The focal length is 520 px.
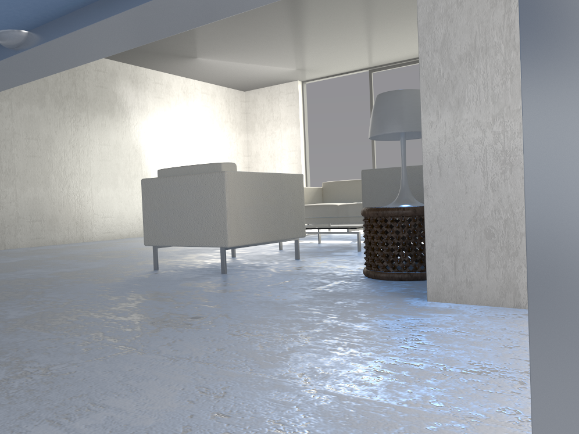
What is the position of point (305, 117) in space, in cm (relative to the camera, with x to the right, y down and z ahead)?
(28, -172, 892)

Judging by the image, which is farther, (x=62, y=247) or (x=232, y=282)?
(x=62, y=247)

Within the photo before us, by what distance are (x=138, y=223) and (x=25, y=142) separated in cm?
192

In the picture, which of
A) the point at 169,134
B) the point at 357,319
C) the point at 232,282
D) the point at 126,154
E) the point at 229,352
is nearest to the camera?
the point at 229,352

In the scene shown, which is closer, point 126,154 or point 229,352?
point 229,352

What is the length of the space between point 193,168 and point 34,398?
218cm

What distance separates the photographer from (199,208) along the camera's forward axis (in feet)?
10.0

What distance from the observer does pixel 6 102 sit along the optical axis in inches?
236

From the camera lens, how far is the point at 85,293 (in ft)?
8.10

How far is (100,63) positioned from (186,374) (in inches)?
265

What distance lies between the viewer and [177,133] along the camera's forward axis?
813 centimetres

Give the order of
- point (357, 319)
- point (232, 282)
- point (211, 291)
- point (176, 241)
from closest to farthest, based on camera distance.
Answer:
point (357, 319), point (211, 291), point (232, 282), point (176, 241)

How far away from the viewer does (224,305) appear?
2035 millimetres

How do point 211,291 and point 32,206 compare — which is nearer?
point 211,291

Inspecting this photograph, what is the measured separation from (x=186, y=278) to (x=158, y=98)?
18.3 ft

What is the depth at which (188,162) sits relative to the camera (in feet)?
27.3

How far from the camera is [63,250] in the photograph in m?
5.39

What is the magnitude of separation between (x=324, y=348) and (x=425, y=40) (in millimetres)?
1208

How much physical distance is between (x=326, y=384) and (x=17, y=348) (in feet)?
3.14

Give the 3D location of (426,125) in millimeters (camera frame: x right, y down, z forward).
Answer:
(511, -339, 1918)

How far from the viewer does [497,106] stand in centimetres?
177

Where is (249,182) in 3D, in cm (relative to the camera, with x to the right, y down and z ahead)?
(-24, -21, 309)

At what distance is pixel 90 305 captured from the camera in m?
2.14
